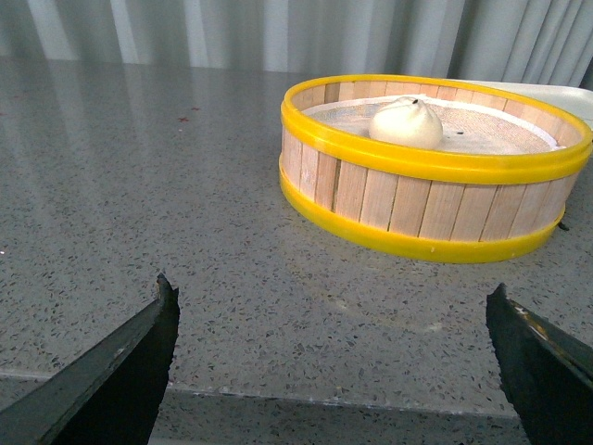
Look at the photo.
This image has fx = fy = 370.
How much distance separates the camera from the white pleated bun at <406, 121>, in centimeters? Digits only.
28.0
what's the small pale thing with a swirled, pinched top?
it looks like a steamed bun.
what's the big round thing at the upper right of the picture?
a bamboo-style steamer basket
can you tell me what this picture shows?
a round wooden steamer with yellow rims and a white bun inside sits on a speckled grey surface, with dark gripper fingers at the bottom corners and pale panelling behind.
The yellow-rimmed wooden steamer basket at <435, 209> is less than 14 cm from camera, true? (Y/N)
N
